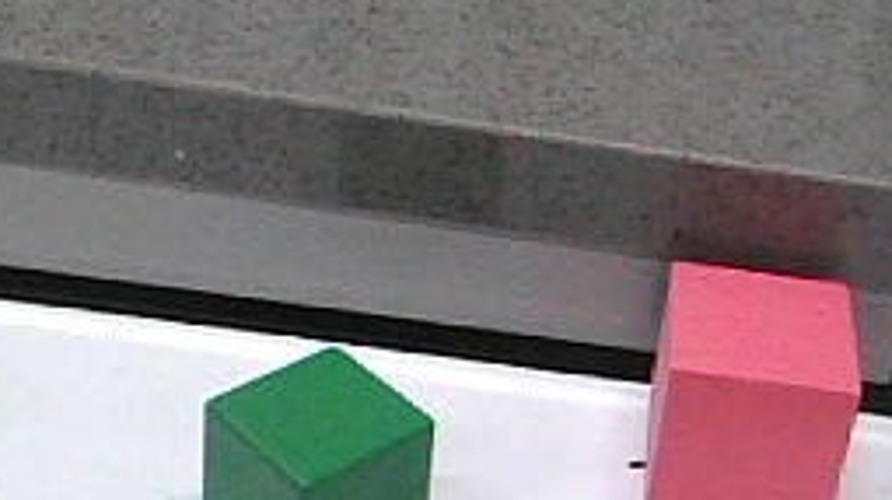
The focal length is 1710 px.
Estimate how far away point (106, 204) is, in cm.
59.0
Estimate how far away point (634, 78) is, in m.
0.607
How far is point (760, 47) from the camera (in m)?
0.644
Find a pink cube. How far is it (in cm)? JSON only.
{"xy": [757, 375], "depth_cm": 51.8}
